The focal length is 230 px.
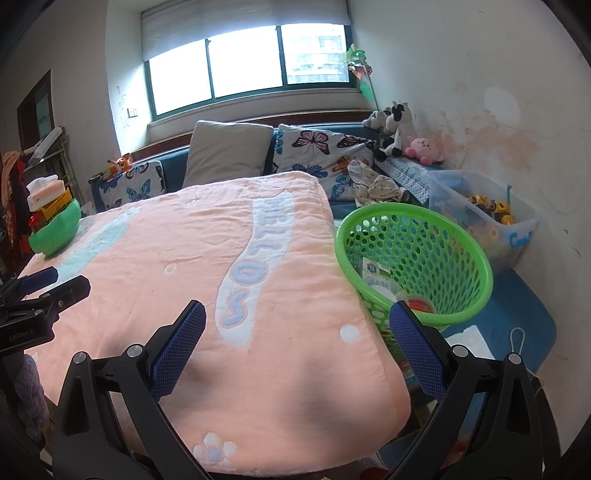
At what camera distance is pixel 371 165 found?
129.2cm

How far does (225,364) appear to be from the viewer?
204 millimetres

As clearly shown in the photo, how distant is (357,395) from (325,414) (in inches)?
1.35

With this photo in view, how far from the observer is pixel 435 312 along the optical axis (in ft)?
1.069

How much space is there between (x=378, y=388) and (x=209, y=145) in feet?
4.506

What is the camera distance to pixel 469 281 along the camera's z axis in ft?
1.013

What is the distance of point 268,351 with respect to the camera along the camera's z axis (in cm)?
21.7

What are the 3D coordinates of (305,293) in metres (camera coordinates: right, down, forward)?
(0.010, 0.070, 0.280)

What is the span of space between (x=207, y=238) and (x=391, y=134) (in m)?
1.267

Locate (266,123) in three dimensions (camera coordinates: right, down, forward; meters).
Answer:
(-0.234, -0.862, 1.543)

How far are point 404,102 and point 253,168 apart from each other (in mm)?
996

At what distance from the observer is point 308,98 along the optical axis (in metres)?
1.765

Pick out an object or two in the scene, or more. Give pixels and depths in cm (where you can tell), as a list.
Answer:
- green perforated basket (477, 259): 30.4 cm
- printed wrapper (375, 271): 39.9 cm
- clear plastic bin (517, 229)

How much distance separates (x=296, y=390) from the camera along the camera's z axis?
0.580 ft

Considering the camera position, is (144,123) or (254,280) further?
(144,123)

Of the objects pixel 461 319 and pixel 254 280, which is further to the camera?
pixel 254 280

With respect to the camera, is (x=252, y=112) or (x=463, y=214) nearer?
(x=463, y=214)

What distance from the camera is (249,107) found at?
1751 millimetres
